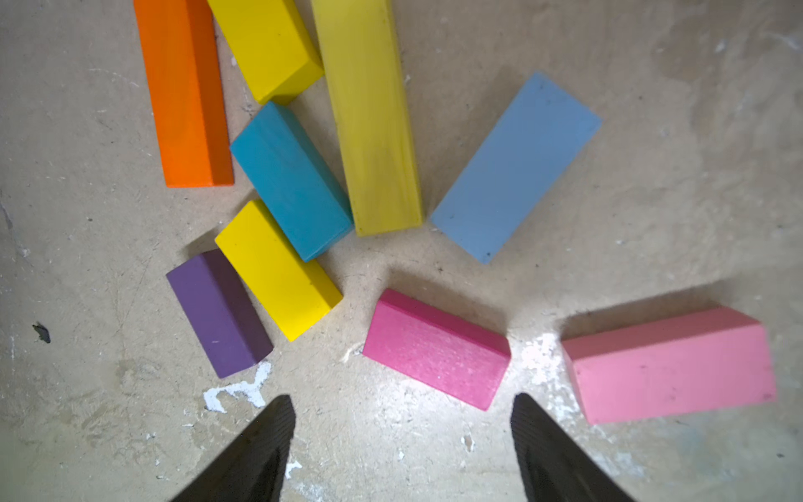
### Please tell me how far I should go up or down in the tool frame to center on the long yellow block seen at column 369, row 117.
81 mm up

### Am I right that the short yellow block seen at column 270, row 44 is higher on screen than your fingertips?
Yes

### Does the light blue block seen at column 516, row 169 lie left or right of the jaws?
Right

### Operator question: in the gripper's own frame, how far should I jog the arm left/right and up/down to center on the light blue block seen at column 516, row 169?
42 mm to the right; 66 mm up

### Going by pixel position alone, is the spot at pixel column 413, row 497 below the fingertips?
Yes

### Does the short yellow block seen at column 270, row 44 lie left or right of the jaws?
Left

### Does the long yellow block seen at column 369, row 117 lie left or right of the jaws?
Left

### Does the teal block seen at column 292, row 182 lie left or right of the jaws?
Left

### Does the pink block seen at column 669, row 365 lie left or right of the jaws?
Right

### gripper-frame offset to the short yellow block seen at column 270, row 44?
53 mm to the left; 106 mm up; 74 mm forward

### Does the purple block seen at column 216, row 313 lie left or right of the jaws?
Left

